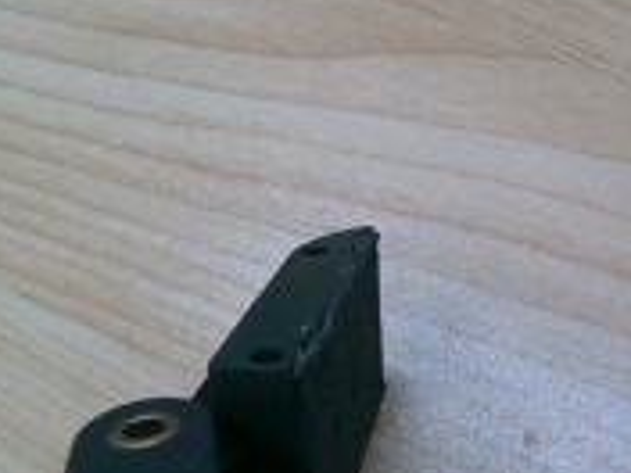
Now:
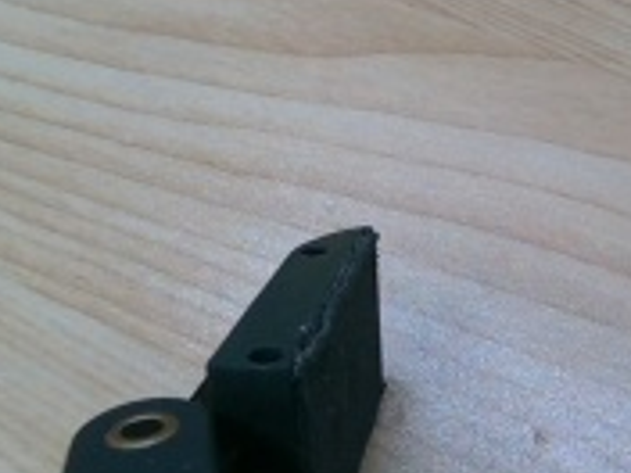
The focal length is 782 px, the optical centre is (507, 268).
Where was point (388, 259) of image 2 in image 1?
[383, 261]
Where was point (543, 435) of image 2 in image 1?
[533, 436]
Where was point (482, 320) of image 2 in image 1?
[472, 322]
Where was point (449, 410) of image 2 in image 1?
[440, 412]
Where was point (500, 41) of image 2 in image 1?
[490, 41]
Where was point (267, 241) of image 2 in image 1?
[256, 245]
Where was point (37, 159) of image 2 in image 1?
[26, 164]
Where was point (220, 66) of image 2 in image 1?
[209, 69]
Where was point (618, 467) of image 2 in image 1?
[609, 468]
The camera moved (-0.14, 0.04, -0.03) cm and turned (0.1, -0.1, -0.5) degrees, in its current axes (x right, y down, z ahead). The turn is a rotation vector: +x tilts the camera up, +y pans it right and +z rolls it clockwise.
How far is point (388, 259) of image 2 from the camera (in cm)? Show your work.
In image 1: (383, 261)
Lens distortion: small
Without the rotation = (383, 261) rotated by (-0.1, 0.1, 0.5) degrees = (384, 261)
Shift in x = 384 - 388 = -4 px, too small to triangulate
Depth ≈ 12.1 cm
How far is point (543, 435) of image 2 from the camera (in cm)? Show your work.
In image 1: (533, 436)
Lens distortion: small
Without the rotation = (533, 436) rotated by (-0.1, 0.1, 0.5) degrees = (533, 438)
Shift in x = 533 - 543 = -10 px
Pixels from centre = 533 - 507 = 26 px
Depth = (focal length · move right - pixels from centre · move ahead) / shift = (782 · (-0.14) - 26 · (-0.03)) / (-10) = (-109.48 - (-0.78)) / (-10) = -108.7 / (-10) = 10.9 cm
